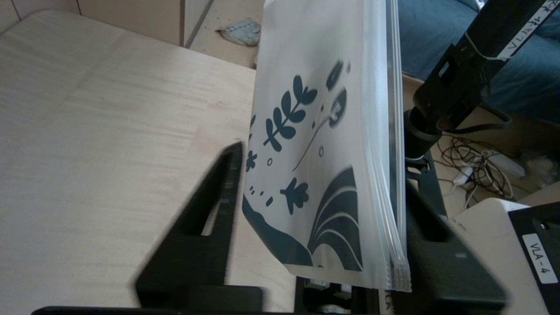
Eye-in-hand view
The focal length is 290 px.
(1) camera distance: the point at column 179, row 53 less than the point at column 102, row 302? Answer in JSON.
Solution: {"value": false}
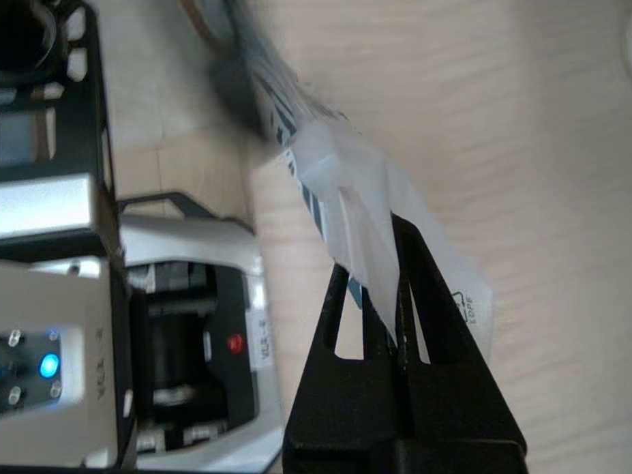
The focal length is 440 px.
(2) camera distance: the point at column 98, row 133 less than the point at column 57, row 428? Answer in JSON.
Solution: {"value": false}
